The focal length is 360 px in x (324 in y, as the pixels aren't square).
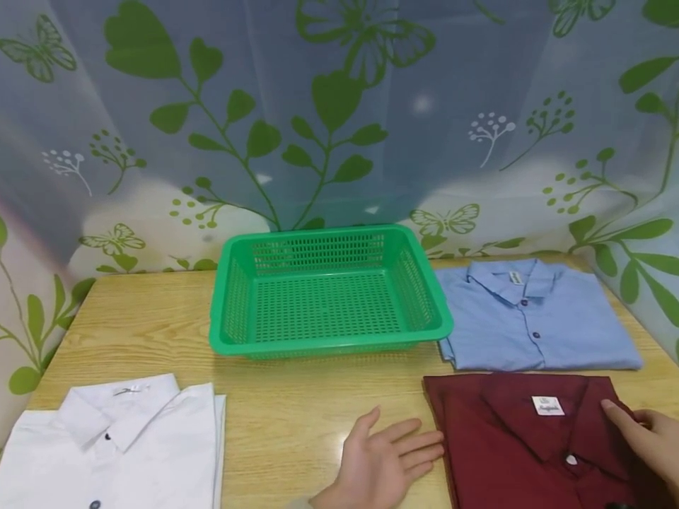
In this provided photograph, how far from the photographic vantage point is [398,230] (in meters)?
0.658

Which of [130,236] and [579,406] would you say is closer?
[579,406]

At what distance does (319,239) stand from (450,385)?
34.1cm

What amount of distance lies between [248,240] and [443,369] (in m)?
0.406

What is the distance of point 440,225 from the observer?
2.166 ft

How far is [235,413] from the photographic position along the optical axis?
50.8 cm

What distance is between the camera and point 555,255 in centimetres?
77.7

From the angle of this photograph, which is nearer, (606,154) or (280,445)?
(280,445)

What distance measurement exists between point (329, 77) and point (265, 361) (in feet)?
1.529

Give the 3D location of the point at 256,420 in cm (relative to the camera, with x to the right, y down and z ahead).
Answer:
(-11.9, 26.6, 50.2)

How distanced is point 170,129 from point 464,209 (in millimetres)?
474

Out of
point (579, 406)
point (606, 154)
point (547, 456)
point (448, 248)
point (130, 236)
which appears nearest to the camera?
point (547, 456)

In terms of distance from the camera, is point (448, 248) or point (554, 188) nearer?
point (554, 188)

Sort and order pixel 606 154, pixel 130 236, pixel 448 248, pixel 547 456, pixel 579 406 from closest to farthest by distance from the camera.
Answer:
pixel 547 456 < pixel 579 406 < pixel 606 154 < pixel 130 236 < pixel 448 248

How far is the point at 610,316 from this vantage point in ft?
2.056

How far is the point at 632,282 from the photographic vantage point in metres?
0.651

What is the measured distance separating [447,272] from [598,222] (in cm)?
26.9

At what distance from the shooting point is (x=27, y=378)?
0.496 meters

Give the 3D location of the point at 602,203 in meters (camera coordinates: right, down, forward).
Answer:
(0.420, -0.091, 0.616)

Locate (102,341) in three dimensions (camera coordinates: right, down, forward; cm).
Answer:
(-41.6, 17.0, 58.8)

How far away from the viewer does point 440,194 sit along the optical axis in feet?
2.009

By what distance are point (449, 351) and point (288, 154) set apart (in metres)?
0.417

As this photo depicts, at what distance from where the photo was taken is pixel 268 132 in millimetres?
486
